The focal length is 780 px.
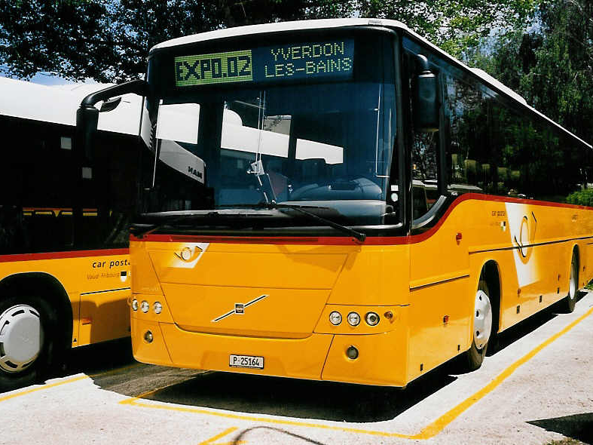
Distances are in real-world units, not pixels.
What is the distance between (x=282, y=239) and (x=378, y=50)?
1745 millimetres

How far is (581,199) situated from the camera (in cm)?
1521

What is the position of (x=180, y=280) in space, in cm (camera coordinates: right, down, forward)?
(-103, 52, 689)

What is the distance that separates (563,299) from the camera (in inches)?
544

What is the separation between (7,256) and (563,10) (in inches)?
1345

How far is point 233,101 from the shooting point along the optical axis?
690 centimetres

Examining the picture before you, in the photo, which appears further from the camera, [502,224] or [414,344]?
[502,224]

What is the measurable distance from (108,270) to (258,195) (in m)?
2.87

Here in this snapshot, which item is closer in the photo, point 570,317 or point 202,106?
point 202,106

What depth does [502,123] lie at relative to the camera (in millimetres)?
10125

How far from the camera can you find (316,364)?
638 centimetres

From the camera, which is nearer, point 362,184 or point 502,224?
point 362,184

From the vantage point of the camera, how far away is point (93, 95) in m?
7.05

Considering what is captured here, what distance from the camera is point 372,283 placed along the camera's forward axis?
6193 millimetres

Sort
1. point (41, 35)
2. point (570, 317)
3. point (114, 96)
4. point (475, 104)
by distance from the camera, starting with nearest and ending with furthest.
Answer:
point (114, 96), point (475, 104), point (570, 317), point (41, 35)

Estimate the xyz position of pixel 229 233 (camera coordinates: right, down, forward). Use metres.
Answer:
(-0.57, 0.09, 6.64)

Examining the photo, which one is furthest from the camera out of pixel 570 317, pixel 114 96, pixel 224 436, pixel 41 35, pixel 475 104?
pixel 41 35

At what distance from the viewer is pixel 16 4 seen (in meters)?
21.9

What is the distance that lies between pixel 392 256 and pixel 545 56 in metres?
32.9

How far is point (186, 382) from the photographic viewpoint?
26.6ft

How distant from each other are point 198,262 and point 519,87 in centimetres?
3361

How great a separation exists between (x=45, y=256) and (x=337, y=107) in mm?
3485

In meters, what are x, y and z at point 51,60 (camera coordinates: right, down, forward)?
(-7.59, -5.01, 24.23)
